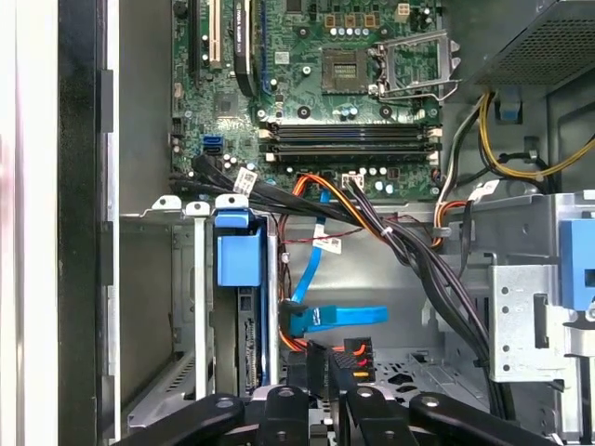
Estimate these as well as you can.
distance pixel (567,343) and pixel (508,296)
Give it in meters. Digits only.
0.040
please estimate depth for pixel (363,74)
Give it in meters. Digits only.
0.339
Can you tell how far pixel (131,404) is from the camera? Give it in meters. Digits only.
0.223
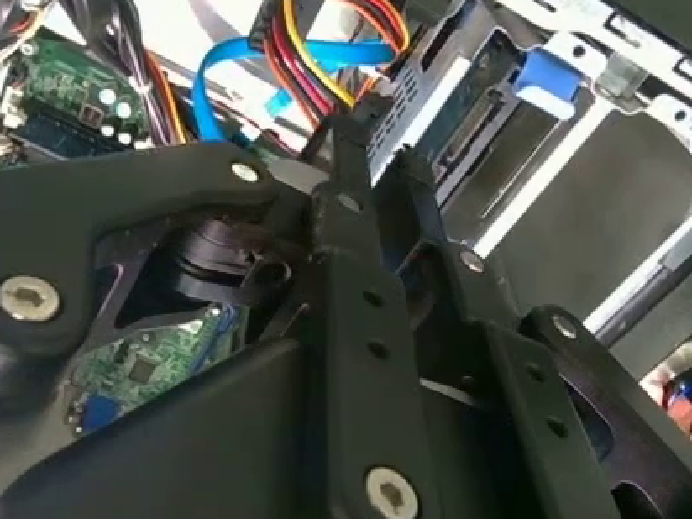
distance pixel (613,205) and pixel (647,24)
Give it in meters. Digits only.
0.114
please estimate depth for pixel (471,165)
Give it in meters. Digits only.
0.199
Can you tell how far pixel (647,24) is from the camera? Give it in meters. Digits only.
0.154
